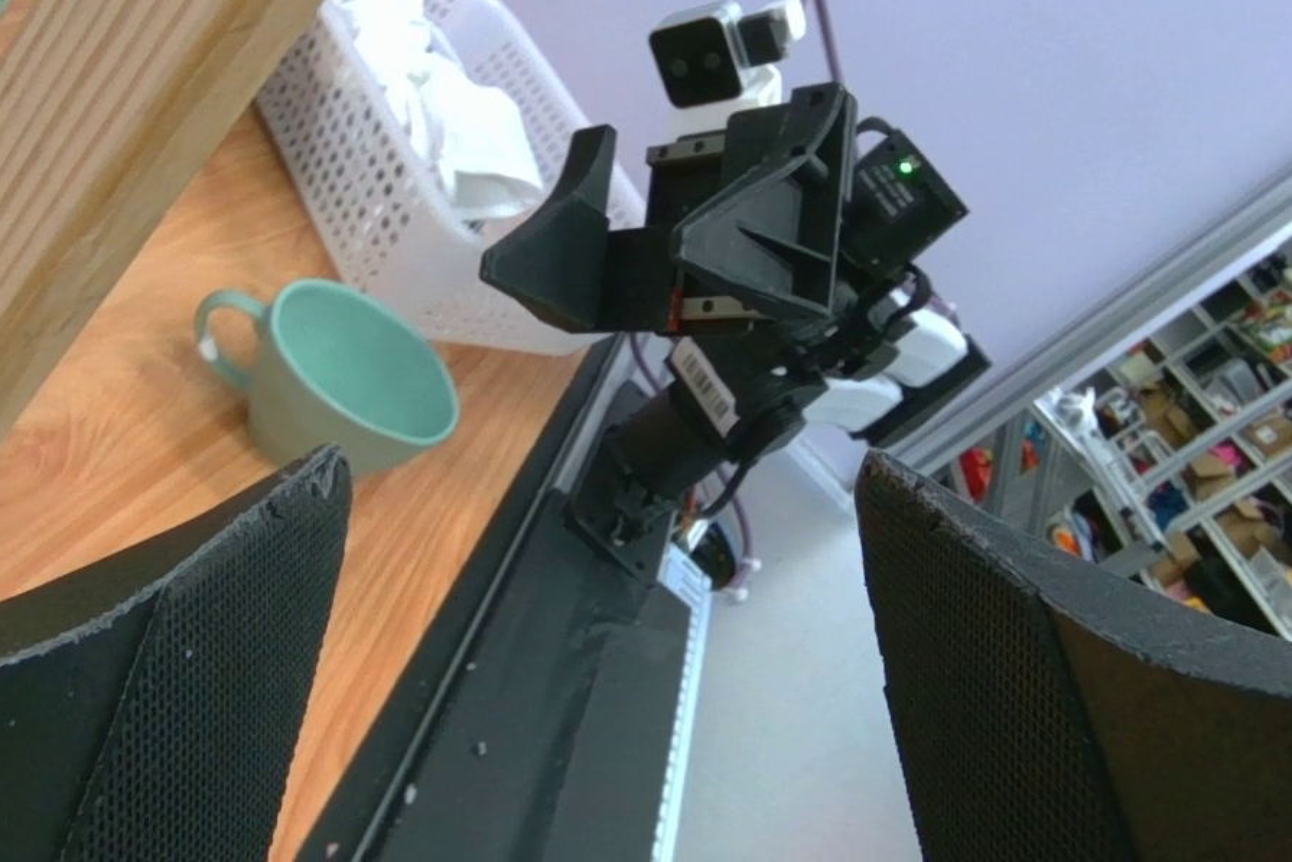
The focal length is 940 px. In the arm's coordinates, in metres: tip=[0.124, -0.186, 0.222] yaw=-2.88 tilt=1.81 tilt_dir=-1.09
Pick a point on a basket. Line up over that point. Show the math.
Basket: pixel (402, 243)
Spot straight below the gripper: below the picture
Offset right in the picture ≈ -0.004 m
Offset up in the picture ≈ 0.315 m
Picture right, in the arm's axes = (cos(yaw), sin(yaw)) = (cos(-2.88), sin(-2.88)) = (-0.966, -0.259)
Picture up, in the arm's axes = (-sin(yaw), cos(yaw)) = (0.259, -0.966)
Move = offset right · picture right + offset up · picture up = -0.004 · (-0.966, -0.259) + 0.315 · (0.259, -0.966) = (0.085, -0.303) m
Target = tip + move = (0.124, -0.186) + (0.085, -0.303) = (0.209, -0.489) m
Distance to move = √(0.085² + (-0.303)²) = 0.315 m
Lined up already (within 0.02 m)? 0.315 ≥ 0.02, so no
